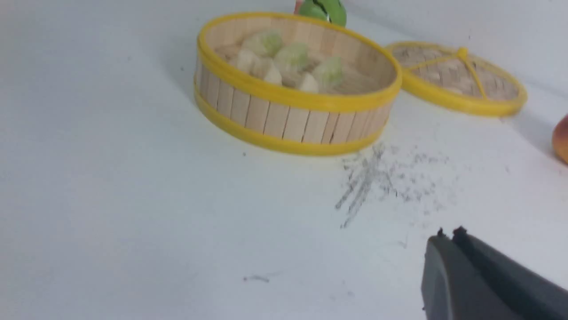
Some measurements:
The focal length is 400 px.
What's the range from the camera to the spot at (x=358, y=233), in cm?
roughly 32.4 cm
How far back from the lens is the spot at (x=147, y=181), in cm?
roughly 33.0 cm
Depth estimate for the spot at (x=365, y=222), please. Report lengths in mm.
roughly 335 mm
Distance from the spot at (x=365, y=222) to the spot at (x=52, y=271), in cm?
roughly 22.7 cm
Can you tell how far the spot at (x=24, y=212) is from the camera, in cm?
roughly 28.3 cm
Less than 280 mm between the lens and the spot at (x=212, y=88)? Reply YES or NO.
NO
